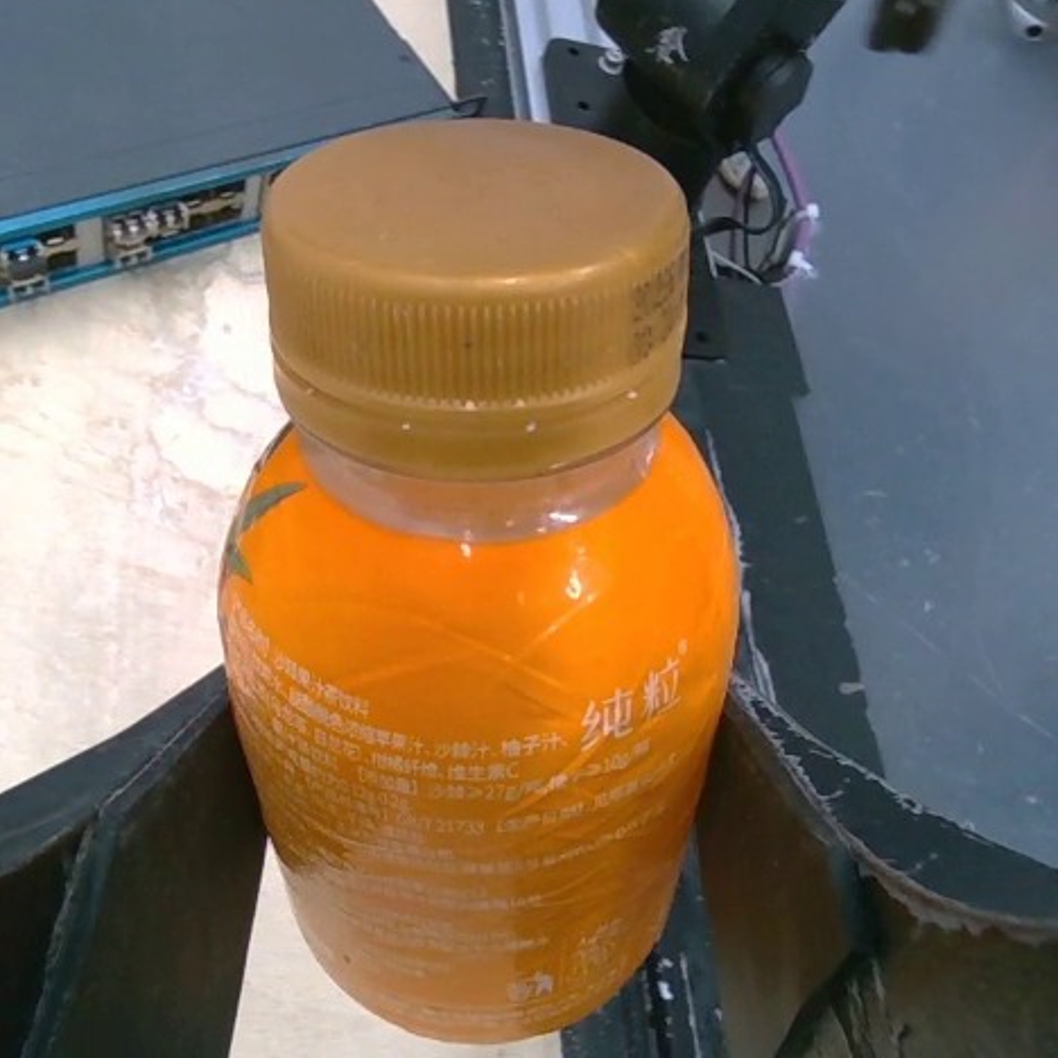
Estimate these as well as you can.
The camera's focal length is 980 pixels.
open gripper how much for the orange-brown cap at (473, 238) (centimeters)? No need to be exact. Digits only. 4
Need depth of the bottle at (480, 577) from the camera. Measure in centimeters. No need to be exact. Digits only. 9
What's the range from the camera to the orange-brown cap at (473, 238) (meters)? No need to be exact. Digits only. 0.08
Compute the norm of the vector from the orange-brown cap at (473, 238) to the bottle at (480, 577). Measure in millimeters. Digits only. 31
